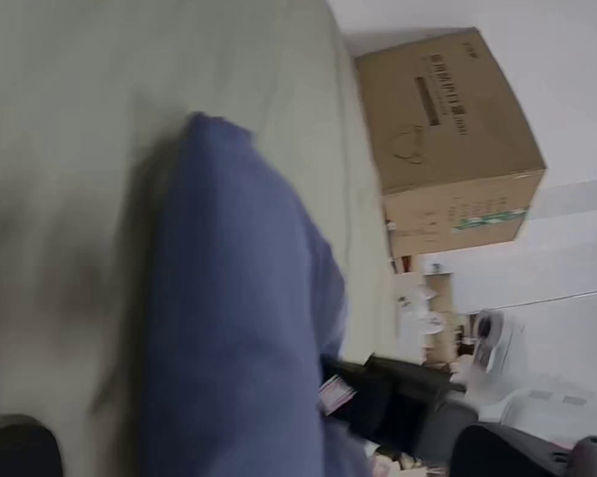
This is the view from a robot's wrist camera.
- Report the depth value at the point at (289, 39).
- 376 mm
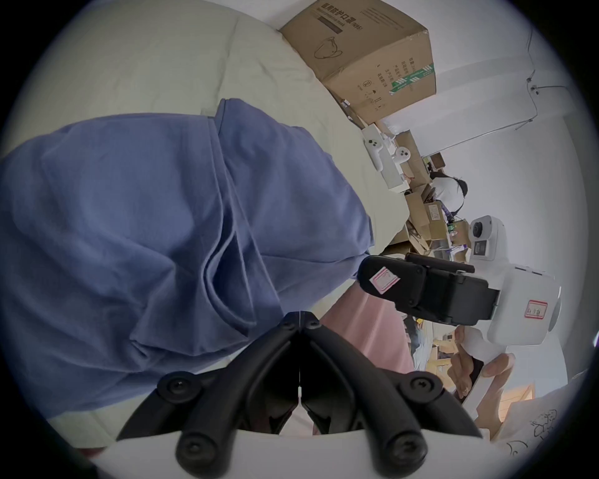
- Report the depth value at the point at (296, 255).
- 148 mm
